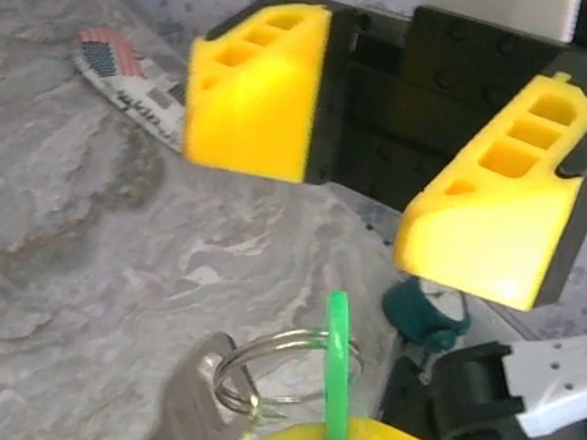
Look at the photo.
Of the surface at (486,144) and the surface at (163,254), the one sitting further away is the surface at (163,254).
The depth at the surface at (461,328) is 668 millimeters.
The 3D distance between the surface at (461,328) and the surface at (486,144) comes to 564 millimeters.
